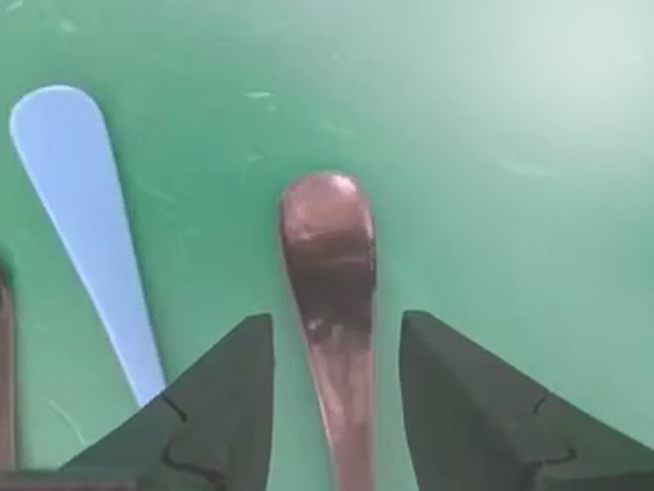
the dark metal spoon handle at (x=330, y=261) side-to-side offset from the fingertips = Right 4 millimeters
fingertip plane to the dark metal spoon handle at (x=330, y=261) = 37 millimeters
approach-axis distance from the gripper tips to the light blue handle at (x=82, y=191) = 39 millimeters
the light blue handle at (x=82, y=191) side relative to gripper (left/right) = Left
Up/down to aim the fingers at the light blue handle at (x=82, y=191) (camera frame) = Up
